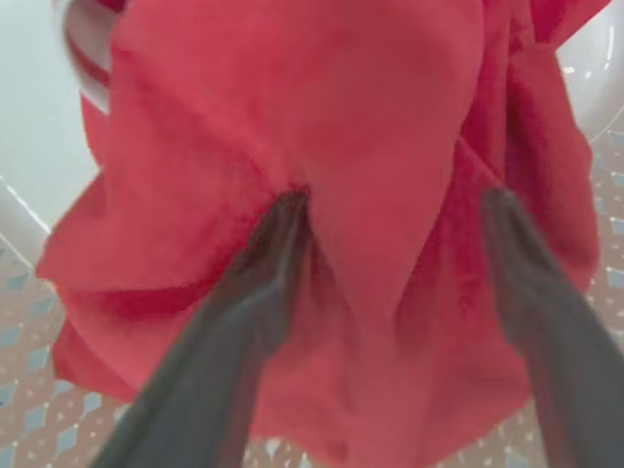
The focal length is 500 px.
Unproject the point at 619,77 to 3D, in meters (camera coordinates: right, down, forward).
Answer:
(0.120, -0.061, 0.174)

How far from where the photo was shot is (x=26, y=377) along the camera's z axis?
18.7 centimetres

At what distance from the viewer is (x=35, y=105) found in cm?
21.7

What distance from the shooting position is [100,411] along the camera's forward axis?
0.634 ft

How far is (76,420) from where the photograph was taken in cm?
18.9

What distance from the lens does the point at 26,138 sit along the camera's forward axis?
217 mm

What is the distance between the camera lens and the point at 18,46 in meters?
0.207

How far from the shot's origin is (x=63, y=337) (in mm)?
197

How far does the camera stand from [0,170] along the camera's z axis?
0.209 m

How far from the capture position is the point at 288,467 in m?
0.170
